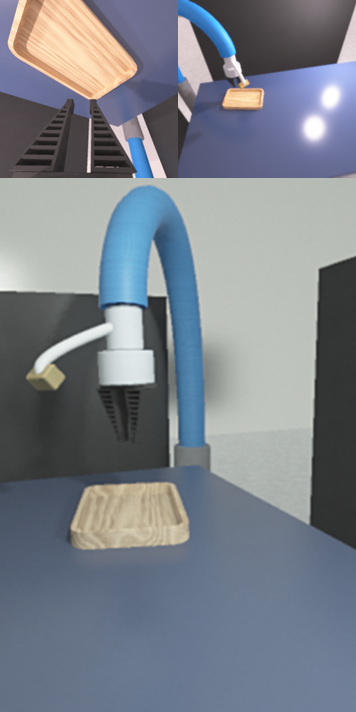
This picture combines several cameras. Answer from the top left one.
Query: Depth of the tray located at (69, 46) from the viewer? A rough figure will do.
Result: roughly 7 in
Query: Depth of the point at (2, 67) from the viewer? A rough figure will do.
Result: roughly 9 in
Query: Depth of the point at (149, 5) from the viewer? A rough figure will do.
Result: roughly 5 in
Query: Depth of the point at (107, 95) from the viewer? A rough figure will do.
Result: roughly 11 in
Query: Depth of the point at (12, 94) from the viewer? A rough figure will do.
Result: roughly 12 in
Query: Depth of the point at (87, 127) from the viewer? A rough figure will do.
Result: roughly 27 in
